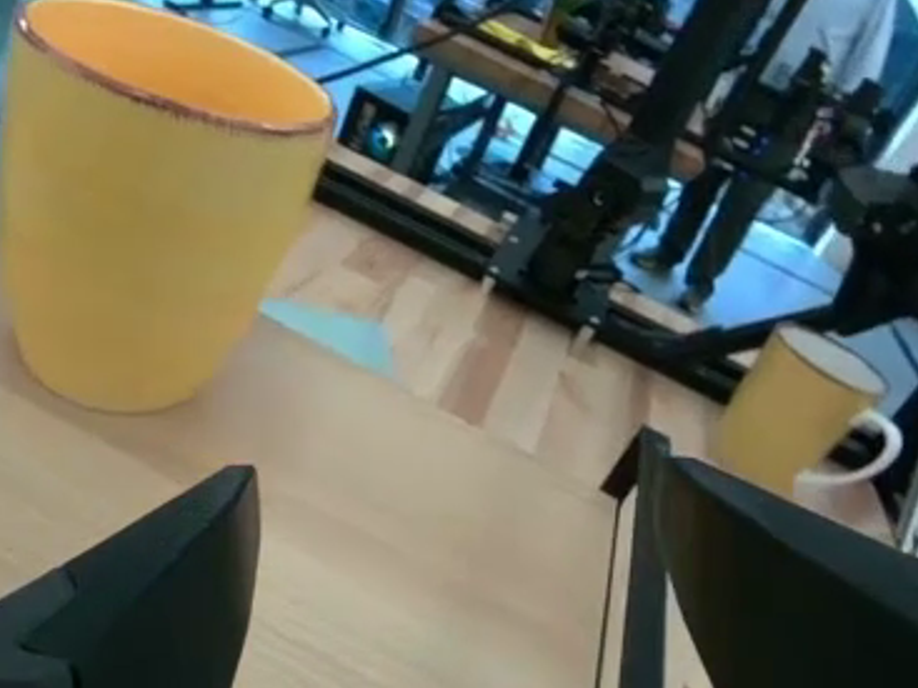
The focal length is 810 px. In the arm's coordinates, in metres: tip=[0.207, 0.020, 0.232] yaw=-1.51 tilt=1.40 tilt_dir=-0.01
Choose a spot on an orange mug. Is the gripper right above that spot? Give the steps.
Orange mug: pixel (148, 196)
Going straight down, the gripper lands: below the picture
Offset right in the picture ≈ -0.064 m
Offset up in the picture ≈ 0.105 m
Picture right, in the arm's axes = (cos(yaw), sin(yaw)) = (cos(-1.51), sin(-1.51)) = (0.061, -0.998)
Picture up, in the arm's axes = (-sin(yaw), cos(yaw)) = (0.998, 0.061)
Move = offset right × picture right + offset up × picture up = -0.064 × (0.061, -0.998) + 0.105 × (0.998, 0.061) = (0.101, 0.070) m
Target = tip + move = (0.207, 0.020) + (0.101, 0.070) = (0.308, 0.090) m
Distance to move = √(0.101² + 0.070²) = 0.123 m
Lined up (within 0.02 m)? 0.123 ≥ 0.02, so no
